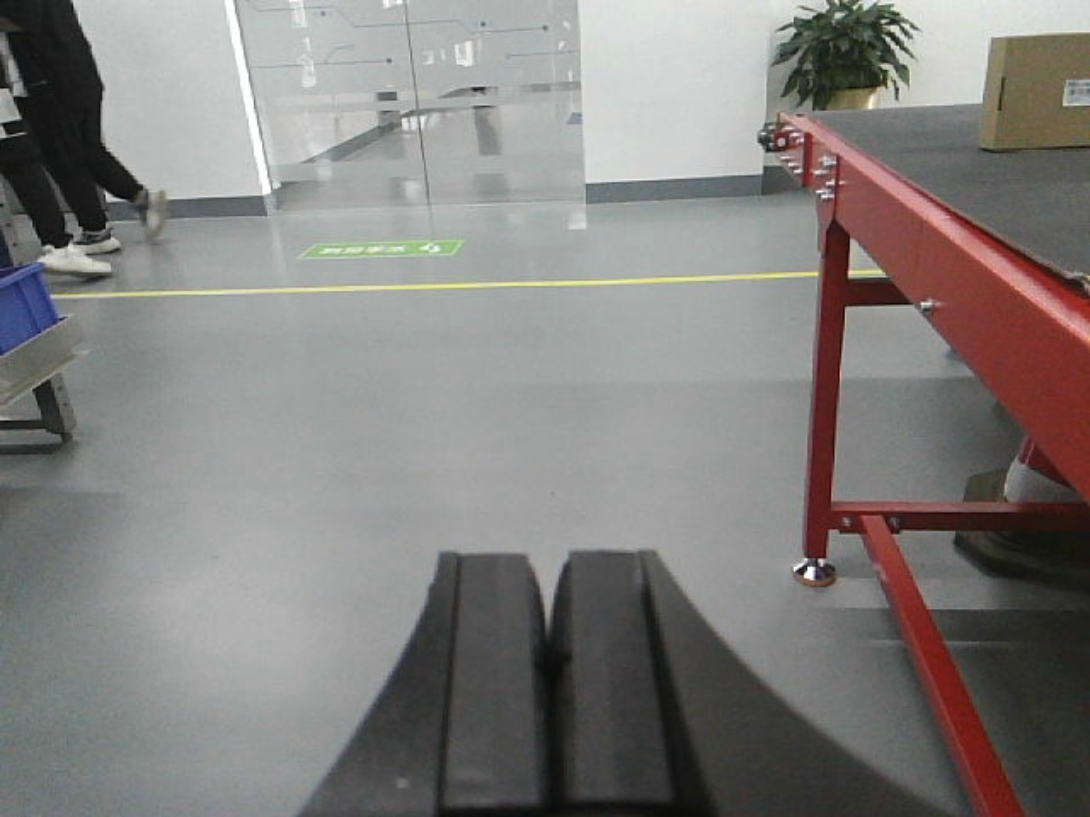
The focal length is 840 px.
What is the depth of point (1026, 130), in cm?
126.6
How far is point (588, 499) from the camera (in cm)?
189.1
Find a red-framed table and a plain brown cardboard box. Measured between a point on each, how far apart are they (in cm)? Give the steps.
Red-framed table: at (954, 256), depth ≈ 83.4 cm
Plain brown cardboard box: at (1038, 89), depth ≈ 124.2 cm
Gap across the image ≈ 43.9 cm
Depth gap = 124.2 − 83.4 = 40.8 cm
Total distance = √(gap across the image² + depth gap²) = √(43.9² + 40.8²) = 59.9 cm
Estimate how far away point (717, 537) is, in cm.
173.2
